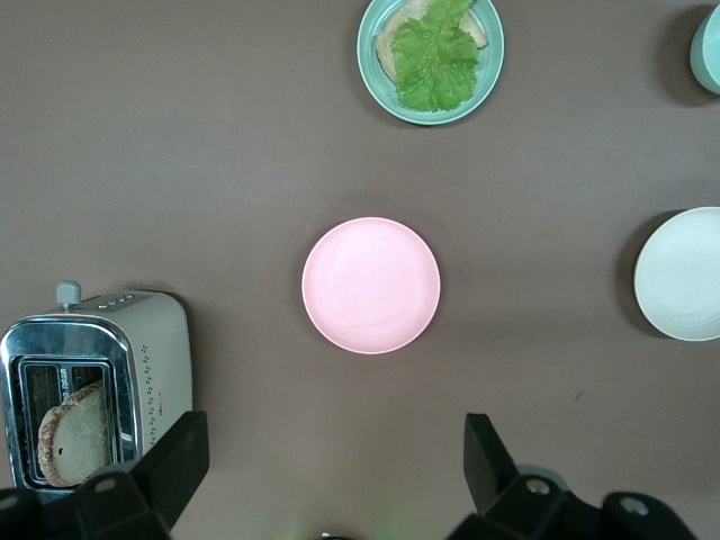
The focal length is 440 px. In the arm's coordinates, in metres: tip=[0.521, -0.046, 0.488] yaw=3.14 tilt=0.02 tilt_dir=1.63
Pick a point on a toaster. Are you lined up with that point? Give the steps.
Toaster: at (124, 338)
Going straight down, the gripper lands at: (356, 281)
Error right in the image ~ -0.263 m
Error up in the image ~ -0.037 m
Image right, in the arm's axes = (cos(yaw), sin(yaw)) = (cos(3.14), sin(3.14)) = (-1.000, 0.002)
Image up, in the arm's axes = (-sin(yaw), cos(yaw)) = (-0.002, -1.000)
Move = error right * image right + error up * image up = -0.263 * (-1.000, 0.002) + (-0.037) * (-0.002, -1.000) = (0.263, 0.036) m
Goal = tip + move = (0.521, -0.046) + (0.263, 0.036) = (0.784, -0.010) m
Distance to move = sqrt(0.263**2 + 0.036**2) = 0.265 m
Lined up (within 0.02 m)? 0.265 >= 0.02, so no
